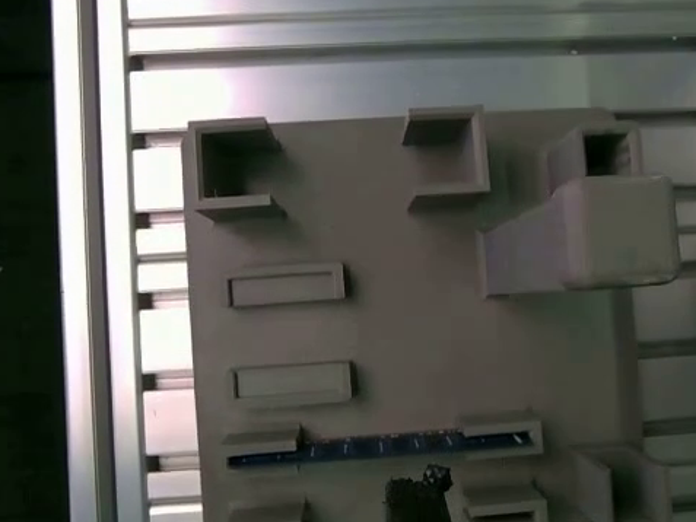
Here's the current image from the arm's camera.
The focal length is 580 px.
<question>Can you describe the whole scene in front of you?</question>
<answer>I'm looking down at a grey plate with several raised brackets, shallow rectangular frames and a bulky block-like piece on the right. A thin dark blue strip is held upright between two slotted holders near the bottom, with a black textured object at the lower edge. The plate rests on a shiny, slotted metal surface, and the far left is dark.</answer>
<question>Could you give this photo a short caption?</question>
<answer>A grey fixture plate with raised holders sits on a slotted metal surface.</answer>
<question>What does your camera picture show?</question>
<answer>It shows a grey plate with moulded holders on a ribbed metal surface, with a thin dark blue strip slotted into two of the holders.</answer>
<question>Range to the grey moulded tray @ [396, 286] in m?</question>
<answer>Around 0.279m.</answer>
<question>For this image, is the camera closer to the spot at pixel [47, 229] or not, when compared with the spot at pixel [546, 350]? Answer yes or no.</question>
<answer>No</answer>
